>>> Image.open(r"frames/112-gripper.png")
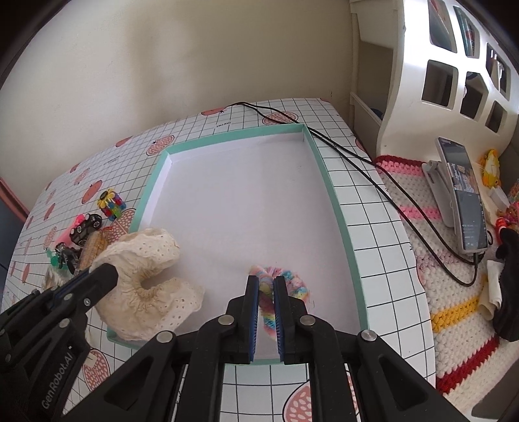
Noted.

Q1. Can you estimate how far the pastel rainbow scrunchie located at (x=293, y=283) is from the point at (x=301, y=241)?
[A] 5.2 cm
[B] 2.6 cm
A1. [A] 5.2 cm

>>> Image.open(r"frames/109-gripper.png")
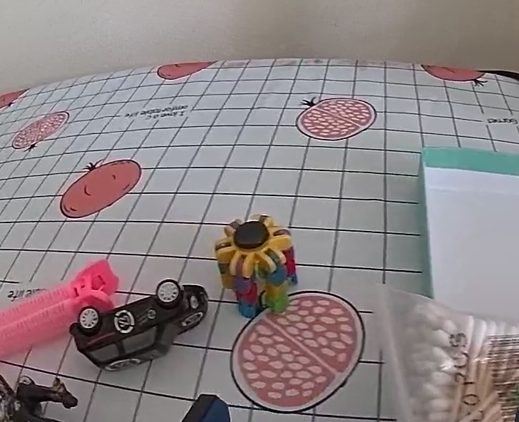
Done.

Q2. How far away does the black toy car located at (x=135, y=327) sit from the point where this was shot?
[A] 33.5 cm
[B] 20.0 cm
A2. [B] 20.0 cm

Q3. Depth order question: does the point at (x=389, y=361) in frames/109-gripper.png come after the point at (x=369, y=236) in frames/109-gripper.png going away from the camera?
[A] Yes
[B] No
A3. [B] No

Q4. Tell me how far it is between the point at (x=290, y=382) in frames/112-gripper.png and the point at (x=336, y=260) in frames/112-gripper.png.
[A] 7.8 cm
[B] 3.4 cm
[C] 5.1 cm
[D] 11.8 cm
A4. [D] 11.8 cm

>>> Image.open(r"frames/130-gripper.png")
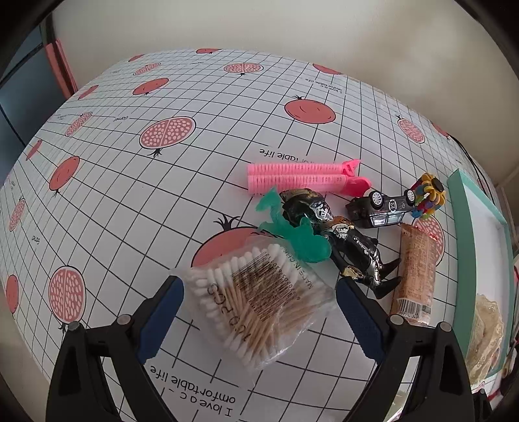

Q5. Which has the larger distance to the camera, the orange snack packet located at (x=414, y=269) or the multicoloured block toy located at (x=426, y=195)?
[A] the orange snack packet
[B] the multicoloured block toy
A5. [B] the multicoloured block toy

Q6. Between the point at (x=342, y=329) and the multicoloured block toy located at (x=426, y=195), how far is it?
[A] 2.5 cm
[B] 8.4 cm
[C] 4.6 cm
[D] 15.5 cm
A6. [D] 15.5 cm

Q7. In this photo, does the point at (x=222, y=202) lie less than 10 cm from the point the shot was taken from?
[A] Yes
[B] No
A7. [B] No

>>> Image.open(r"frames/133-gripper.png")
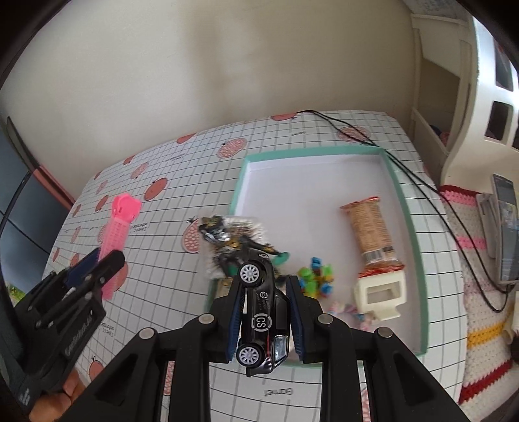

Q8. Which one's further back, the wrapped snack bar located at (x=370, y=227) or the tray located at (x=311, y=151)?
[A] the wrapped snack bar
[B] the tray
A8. [B] the tray

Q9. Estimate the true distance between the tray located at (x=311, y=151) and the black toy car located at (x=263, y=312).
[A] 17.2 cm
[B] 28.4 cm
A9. [B] 28.4 cm

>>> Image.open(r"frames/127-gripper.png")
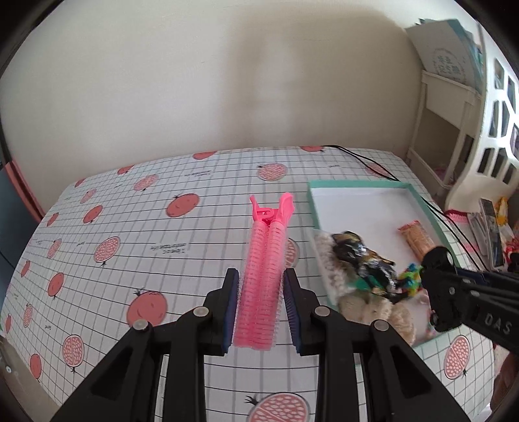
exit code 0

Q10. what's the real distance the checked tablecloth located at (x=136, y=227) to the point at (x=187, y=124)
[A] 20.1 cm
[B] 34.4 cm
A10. [B] 34.4 cm

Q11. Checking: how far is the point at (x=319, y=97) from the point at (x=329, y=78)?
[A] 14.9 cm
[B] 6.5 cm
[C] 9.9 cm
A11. [B] 6.5 cm

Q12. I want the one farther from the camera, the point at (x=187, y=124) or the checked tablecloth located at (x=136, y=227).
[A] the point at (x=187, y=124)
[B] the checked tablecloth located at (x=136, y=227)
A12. [A] the point at (x=187, y=124)

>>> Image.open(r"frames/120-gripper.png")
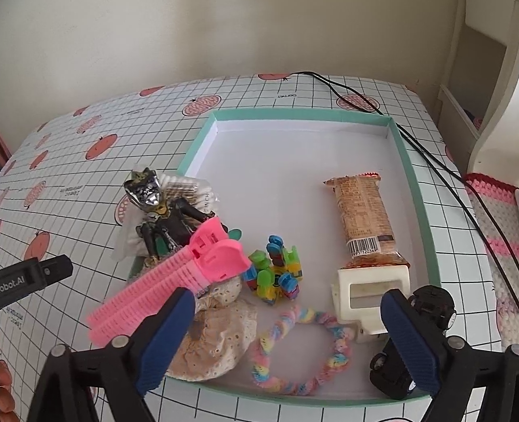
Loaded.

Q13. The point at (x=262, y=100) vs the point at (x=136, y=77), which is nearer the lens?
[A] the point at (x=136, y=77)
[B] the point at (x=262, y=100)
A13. [B] the point at (x=262, y=100)

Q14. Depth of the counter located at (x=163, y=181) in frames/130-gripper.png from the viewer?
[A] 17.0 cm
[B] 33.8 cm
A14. [A] 17.0 cm

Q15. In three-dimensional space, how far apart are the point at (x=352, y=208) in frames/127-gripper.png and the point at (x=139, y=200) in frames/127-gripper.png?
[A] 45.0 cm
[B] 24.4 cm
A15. [A] 45.0 cm

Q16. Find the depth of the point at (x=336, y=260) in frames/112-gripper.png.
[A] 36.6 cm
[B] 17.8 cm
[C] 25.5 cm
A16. [B] 17.8 cm

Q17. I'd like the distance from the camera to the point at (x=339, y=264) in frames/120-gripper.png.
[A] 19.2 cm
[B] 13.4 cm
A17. [A] 19.2 cm

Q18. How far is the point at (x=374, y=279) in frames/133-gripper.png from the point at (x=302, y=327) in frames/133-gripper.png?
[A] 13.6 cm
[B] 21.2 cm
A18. [A] 13.6 cm

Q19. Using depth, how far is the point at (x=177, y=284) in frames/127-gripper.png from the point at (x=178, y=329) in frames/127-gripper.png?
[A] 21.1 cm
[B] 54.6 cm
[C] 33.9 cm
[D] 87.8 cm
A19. [A] 21.1 cm

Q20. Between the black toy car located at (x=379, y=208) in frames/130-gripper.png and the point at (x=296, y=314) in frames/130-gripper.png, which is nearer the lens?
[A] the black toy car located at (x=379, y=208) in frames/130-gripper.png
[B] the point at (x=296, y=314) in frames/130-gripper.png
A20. [B] the point at (x=296, y=314) in frames/130-gripper.png

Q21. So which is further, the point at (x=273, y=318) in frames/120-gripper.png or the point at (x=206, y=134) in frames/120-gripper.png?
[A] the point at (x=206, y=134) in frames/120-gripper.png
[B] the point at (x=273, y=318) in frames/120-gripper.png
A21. [A] the point at (x=206, y=134) in frames/120-gripper.png

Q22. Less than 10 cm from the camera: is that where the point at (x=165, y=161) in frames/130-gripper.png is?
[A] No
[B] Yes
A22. [A] No

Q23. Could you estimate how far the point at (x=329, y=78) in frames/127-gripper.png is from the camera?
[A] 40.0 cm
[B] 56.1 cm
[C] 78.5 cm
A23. [A] 40.0 cm

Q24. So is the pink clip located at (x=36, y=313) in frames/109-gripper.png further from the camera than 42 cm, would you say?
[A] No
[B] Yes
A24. [A] No

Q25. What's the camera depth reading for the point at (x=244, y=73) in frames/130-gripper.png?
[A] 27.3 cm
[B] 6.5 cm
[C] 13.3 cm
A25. [A] 27.3 cm

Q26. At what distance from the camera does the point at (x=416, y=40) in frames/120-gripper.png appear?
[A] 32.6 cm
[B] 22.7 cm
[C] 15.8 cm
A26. [A] 32.6 cm

